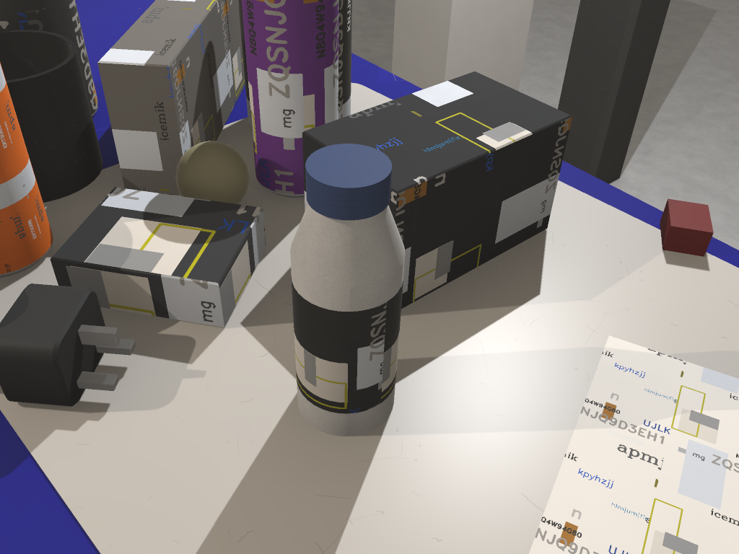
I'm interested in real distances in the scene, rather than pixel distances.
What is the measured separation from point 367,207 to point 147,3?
1.887ft

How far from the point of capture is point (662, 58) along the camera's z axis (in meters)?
2.938

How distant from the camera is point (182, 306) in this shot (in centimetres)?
35.6

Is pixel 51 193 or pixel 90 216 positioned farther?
pixel 51 193

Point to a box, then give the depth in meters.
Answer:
[459,172], 0.346 meters

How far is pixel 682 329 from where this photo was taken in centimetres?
36.9

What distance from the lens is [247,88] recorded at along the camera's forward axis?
1.627 ft

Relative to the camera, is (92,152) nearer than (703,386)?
No

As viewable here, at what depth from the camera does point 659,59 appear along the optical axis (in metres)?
2.926

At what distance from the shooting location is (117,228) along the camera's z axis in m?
0.374

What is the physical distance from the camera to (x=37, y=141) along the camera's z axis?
0.418 metres

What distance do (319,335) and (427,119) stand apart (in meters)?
0.155

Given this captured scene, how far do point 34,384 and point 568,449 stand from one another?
0.746ft

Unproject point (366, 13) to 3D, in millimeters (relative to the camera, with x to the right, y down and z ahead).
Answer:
(-15, -1180, 3241)

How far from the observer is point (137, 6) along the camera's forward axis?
0.712 m

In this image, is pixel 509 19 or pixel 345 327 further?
pixel 509 19

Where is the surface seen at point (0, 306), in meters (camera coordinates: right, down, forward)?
(-0.187, 0.015, 0.367)

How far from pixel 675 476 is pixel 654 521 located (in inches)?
1.02
